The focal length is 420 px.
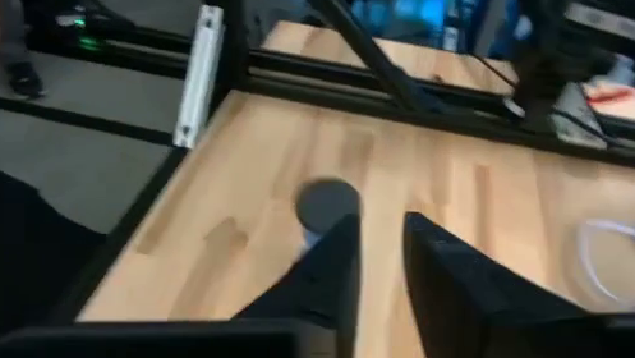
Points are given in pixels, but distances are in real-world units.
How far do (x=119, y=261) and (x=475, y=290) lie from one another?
0.350 meters

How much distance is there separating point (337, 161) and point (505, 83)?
0.266 meters

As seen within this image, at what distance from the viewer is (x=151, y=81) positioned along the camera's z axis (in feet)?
1.770

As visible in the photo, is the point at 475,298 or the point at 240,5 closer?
the point at 475,298

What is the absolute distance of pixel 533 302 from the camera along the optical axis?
2.36 inches

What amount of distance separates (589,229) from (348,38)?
0.309m

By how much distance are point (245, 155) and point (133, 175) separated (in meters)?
0.118

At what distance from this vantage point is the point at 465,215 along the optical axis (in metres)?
0.399

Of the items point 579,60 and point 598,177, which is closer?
point 579,60

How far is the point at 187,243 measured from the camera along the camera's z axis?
37.0cm

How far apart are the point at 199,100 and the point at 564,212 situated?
0.398 metres

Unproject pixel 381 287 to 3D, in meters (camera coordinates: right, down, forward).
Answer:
(0.054, 0.090, 0.347)

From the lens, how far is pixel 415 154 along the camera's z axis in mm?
452

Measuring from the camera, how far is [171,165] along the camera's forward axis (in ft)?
1.409

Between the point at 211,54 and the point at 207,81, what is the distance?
29 millimetres

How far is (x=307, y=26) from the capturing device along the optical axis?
23.95 inches

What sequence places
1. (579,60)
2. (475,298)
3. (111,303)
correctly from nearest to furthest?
(475,298)
(111,303)
(579,60)

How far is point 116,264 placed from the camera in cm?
35.4

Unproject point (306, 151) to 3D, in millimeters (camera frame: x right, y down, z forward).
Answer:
(-11, -30, 448)

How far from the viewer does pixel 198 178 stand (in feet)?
1.375

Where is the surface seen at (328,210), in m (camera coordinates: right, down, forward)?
(0.009, 0.021, 0.281)

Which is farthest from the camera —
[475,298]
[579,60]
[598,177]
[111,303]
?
[598,177]

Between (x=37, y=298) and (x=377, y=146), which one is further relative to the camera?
(x=377, y=146)
